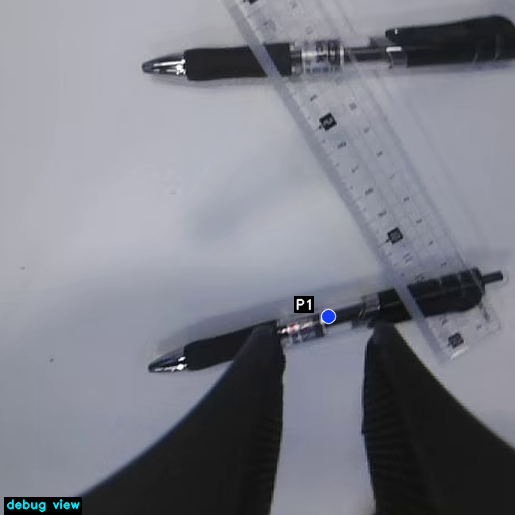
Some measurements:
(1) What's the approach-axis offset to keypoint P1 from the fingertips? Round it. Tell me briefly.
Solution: About 9 cm.
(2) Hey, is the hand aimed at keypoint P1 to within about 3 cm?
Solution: no
